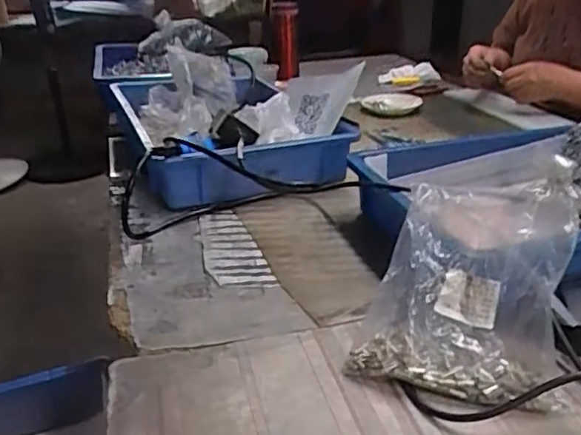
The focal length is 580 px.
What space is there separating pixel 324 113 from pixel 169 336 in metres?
0.49

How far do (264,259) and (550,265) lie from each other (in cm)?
30.2

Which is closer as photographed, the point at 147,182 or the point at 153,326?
the point at 153,326

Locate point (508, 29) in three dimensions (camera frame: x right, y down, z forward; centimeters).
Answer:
(46.5, -40.1, 125.3)

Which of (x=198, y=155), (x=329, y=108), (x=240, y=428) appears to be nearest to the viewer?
(x=240, y=428)

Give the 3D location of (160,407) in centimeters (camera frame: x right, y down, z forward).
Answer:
(-9.9, 14.4, 44.3)

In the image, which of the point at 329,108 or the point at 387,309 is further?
the point at 329,108

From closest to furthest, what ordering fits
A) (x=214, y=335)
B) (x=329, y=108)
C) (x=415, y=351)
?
(x=415, y=351)
(x=214, y=335)
(x=329, y=108)

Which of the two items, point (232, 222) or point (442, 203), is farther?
point (232, 222)

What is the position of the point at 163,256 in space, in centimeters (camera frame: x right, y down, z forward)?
(-13.7, 4.2, 63.0)

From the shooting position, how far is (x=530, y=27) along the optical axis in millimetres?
1175

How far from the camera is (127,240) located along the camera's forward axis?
2.194 feet

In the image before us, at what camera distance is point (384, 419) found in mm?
430

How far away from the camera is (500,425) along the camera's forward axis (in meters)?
0.42

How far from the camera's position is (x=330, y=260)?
0.64 m

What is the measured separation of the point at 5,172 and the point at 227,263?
169.5 centimetres

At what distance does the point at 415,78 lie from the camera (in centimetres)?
138.2

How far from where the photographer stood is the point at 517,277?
459 millimetres

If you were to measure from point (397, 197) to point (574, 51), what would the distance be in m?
0.69

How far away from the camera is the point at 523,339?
0.45 metres

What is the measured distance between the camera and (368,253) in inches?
25.23

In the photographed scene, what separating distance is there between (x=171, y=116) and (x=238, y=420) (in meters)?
0.60

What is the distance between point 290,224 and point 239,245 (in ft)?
0.23
